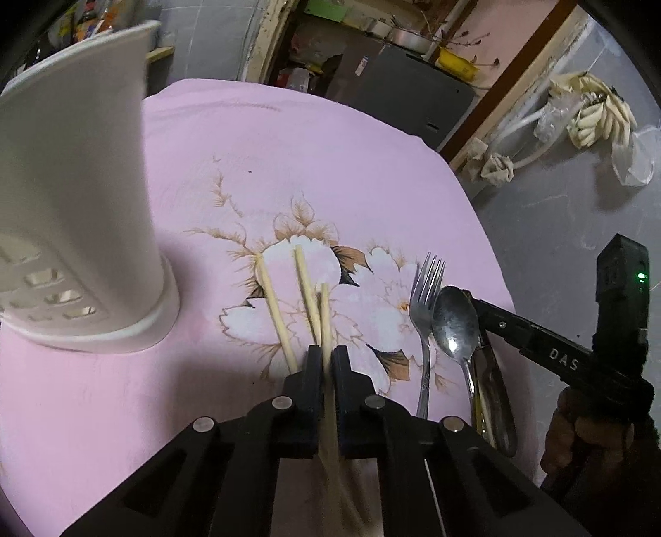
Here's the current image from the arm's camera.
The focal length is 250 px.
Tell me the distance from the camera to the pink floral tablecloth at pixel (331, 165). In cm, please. 22.0 cm or so.
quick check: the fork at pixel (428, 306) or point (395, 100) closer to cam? The fork at pixel (428, 306) is in front.
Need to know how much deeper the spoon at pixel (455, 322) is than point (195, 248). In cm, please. The spoon at pixel (455, 322) is farther by 3.2 cm.
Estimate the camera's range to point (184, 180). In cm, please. Somewhere near 15.2 cm.
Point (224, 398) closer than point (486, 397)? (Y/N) Y.
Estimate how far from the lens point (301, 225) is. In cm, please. About 17.3 cm from the camera.
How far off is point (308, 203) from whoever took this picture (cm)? Looks like 18.7 cm.
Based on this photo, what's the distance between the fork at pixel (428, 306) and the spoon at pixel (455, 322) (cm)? 2.5 cm or so.
